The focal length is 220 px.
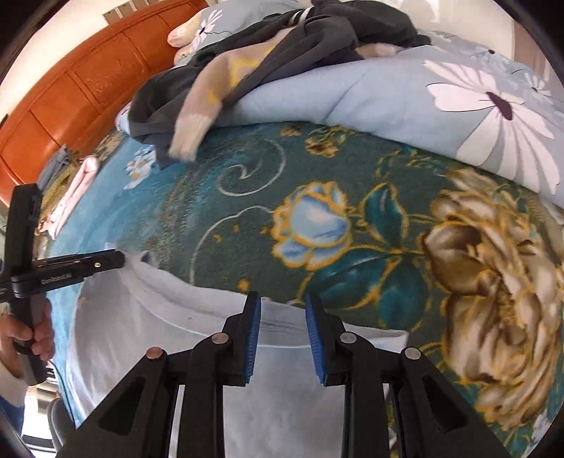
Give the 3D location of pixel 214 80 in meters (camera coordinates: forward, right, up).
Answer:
(0.214, -0.088, 0.213)

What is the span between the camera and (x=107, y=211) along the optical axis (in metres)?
0.316

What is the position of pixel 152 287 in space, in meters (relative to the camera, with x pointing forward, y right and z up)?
(0.175, -0.122, -0.042)

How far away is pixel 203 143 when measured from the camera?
29.3 cm

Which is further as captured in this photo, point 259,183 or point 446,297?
point 259,183

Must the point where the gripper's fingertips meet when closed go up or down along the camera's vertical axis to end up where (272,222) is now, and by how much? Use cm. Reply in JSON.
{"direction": "up", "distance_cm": 5.4}

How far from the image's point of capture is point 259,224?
0.188m

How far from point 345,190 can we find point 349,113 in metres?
0.094

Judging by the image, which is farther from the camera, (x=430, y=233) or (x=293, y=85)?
(x=293, y=85)

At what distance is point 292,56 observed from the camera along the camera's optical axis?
187 mm

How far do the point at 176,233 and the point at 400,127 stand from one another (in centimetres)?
25.9

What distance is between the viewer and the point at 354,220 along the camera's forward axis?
165 millimetres

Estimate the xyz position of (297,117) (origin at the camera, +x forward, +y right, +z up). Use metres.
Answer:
(0.232, 0.020, 0.153)

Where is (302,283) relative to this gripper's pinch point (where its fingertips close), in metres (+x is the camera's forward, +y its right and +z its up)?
(0.022, 0.014, 0.008)

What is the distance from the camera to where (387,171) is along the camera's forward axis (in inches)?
6.98

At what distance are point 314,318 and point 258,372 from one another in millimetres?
68

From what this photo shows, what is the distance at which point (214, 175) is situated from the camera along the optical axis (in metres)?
0.244

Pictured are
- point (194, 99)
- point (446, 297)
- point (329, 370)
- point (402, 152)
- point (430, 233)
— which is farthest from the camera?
point (194, 99)

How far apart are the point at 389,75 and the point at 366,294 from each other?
0.215 metres

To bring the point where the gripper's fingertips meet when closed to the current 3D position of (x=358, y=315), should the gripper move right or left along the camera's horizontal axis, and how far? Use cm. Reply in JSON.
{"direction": "right", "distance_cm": 4.9}

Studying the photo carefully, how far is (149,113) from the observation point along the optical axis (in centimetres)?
24.7

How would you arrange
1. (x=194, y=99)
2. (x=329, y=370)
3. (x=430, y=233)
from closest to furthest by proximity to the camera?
(x=329, y=370) < (x=430, y=233) < (x=194, y=99)

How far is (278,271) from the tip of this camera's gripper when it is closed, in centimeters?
3.6

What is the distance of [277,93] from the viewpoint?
0.698 feet

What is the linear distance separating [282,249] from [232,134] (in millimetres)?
210

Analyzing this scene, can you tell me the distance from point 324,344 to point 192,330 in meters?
0.107

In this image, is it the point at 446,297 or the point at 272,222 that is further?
the point at 272,222
